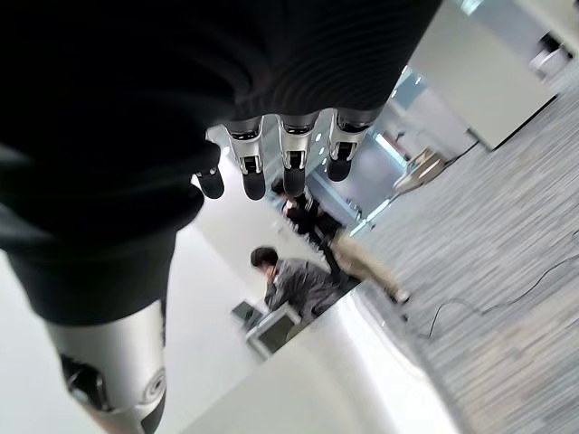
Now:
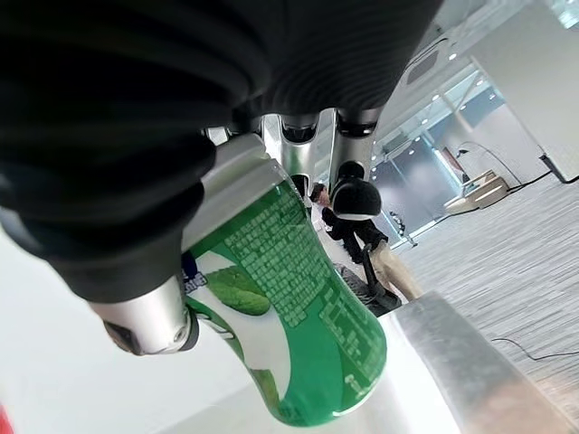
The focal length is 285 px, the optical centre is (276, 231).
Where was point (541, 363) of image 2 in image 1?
[486, 317]
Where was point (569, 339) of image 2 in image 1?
[507, 291]
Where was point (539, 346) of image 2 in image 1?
[484, 301]
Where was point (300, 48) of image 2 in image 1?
on the gripper
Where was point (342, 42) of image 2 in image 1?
on the gripper
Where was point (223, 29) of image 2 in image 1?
on the gripper
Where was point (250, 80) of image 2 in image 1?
on the gripper
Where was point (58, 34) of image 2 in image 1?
on the gripper
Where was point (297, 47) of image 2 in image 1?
on the gripper
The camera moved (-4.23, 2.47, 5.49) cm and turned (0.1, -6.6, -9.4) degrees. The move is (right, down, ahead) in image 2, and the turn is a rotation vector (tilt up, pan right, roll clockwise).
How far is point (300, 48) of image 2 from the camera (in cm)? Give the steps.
In image 1: it moves with the camera, so can't triangulate
Estimated depth: about 6.0 cm
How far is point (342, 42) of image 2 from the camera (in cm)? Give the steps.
In image 1: it moves with the camera, so can't triangulate
Estimated depth: about 6.0 cm
